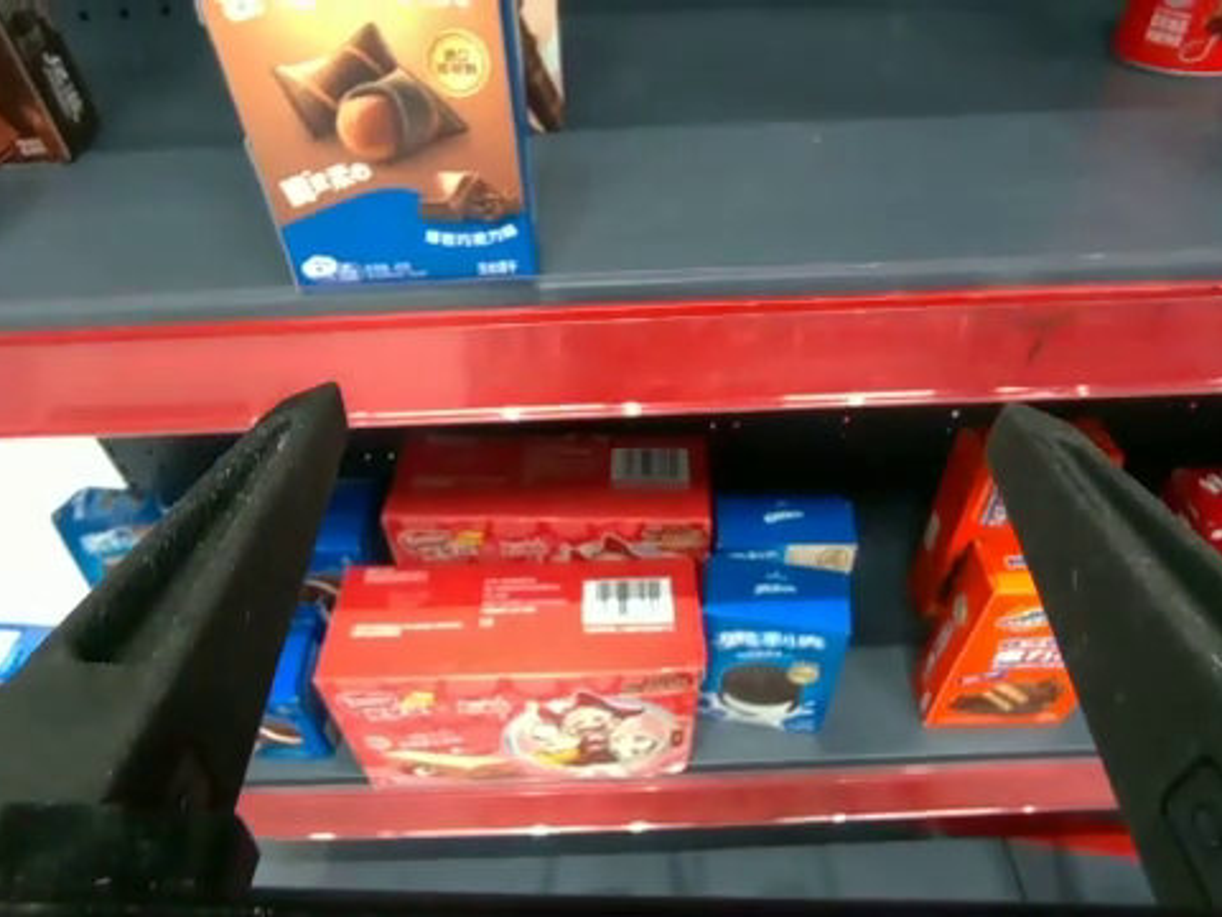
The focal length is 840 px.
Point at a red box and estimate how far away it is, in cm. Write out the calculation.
Position in the image: (507, 671)
Edge pixels: (314, 678), (703, 666)
Span in the image = √((703 - 314)² + (678 - 666)²) = 389 px
Physical span ≈ 25.5 cm
Distance = focal length · physical span / span in the image = 840 · 25.5 / 389 = 55.1 cm
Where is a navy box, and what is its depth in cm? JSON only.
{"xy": [772, 602], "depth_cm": 58.1}
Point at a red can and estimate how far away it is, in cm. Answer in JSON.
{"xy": [1179, 36], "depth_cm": 39.5}
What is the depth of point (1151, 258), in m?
0.298
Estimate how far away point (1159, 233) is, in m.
0.312
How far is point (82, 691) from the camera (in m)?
0.073
